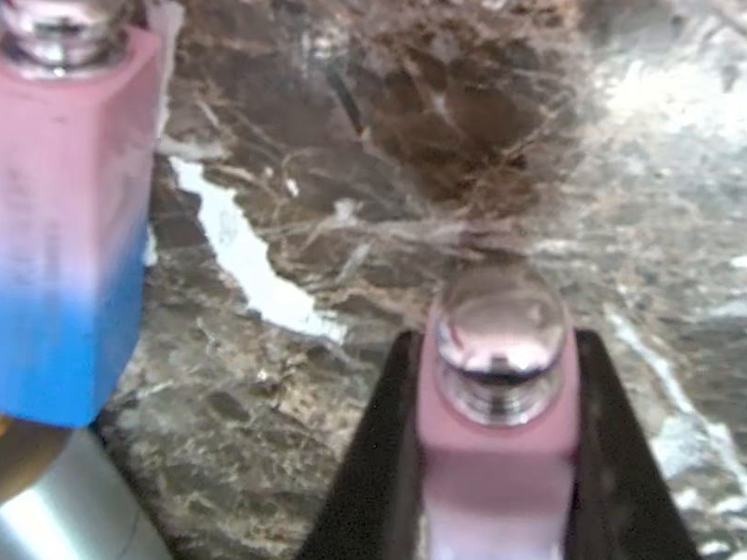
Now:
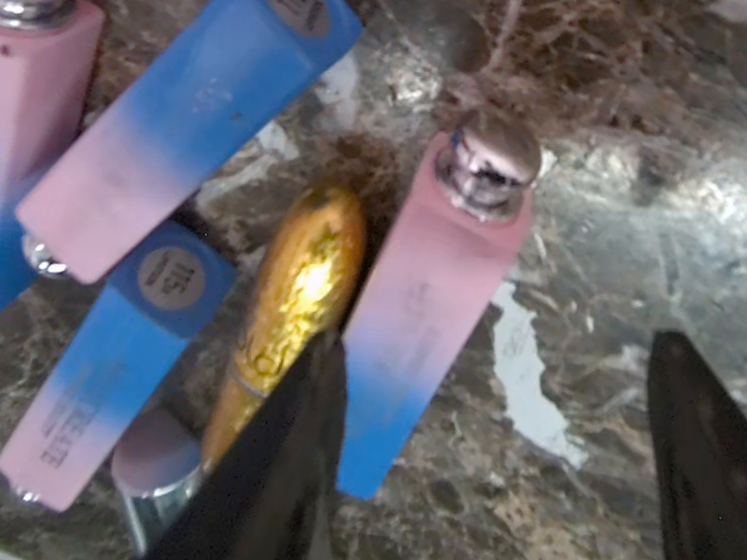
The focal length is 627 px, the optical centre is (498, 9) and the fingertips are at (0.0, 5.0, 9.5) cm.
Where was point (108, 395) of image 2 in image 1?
out of view
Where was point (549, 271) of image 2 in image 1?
[229, 139]
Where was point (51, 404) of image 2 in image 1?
out of view
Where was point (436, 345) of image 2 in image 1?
[64, 239]
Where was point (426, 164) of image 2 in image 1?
out of view
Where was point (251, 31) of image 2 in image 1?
out of view
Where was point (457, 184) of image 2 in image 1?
[25, 52]
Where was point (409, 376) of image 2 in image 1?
[52, 280]
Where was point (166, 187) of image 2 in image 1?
out of view
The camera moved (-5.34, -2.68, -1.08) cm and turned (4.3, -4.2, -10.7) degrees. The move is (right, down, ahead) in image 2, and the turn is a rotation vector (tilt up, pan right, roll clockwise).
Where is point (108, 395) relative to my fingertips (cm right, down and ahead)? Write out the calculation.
In image 1: out of view, so can't triangulate
Estimated depth ≈ 12.7 cm
Right of the camera ≈ -7.9 cm
Down from the camera ≈ 7.3 cm
Offset = (right, down, depth) − fingertips = (-7.9, 7.3, 12.7) − (0.0, 5.0, 9.5) = (-7.9, 2.3, 3.2) cm
Would the fingertips close on that exact spot? no
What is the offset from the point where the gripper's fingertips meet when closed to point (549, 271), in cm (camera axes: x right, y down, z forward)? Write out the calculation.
In image 1: (229, 139)
Lens distortion: small
With the camera's turn undone = (229, 139) rotated by (-4.3, 4.2, 10.7) degrees = (255, 136)
Shift in x = 255 − 549 = -294 px
Pixels from centre = 255 − 498 = -243 px
Depth = (focal length × move right − pixels from centre × move ahead) ÷ shift = (627 × (-5.34) − (-243) × (-1.08)) ÷ (-294) = (-3348.18 − 262.44) ÷ (-294) = -3610.62 ÷ (-294) = 12.3 cm
Right of the camera ≈ 1.0 cm
Down from the camera ≈ 4.8 cm
Offset = (right, down, depth) − fingertips = (1.0, 4.8, 12.3) − (0.0, 5.0, 9.5) = (1.0, -0.2, 2.8) cm
Would the fingertips close on that exact spot? no
